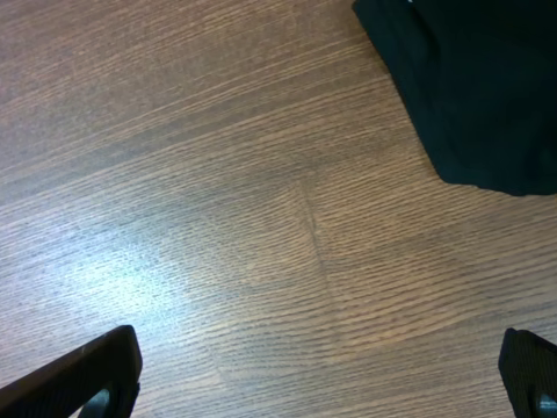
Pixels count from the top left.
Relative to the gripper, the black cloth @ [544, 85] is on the right.
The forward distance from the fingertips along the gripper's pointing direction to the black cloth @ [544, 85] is 120 mm.
